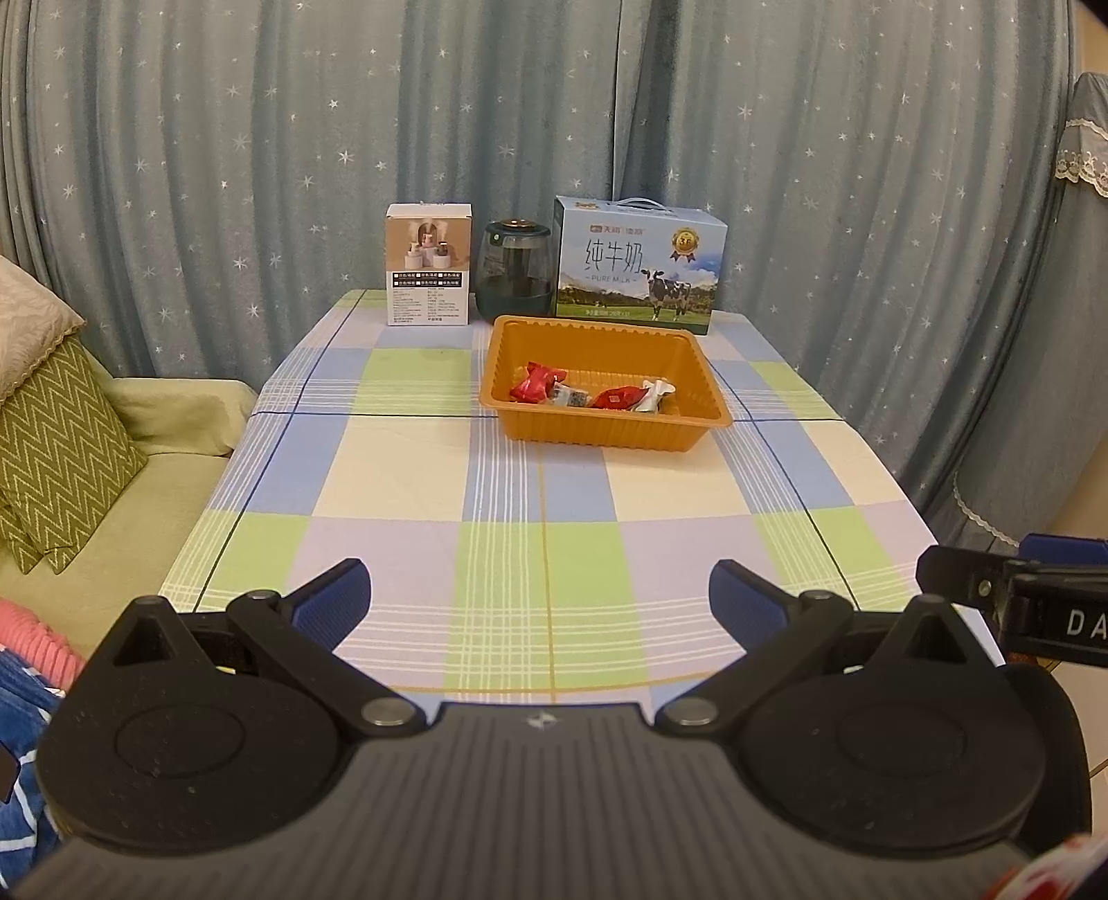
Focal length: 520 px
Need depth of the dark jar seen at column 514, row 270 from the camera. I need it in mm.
789 millimeters
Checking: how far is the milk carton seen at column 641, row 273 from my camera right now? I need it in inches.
31.6 inches
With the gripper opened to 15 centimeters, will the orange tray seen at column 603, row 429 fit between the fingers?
No
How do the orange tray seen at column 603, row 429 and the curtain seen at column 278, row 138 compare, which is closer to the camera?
The orange tray
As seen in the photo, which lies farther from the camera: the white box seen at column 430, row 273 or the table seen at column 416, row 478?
The white box
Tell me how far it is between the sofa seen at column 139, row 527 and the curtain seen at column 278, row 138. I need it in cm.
81.6 centimeters
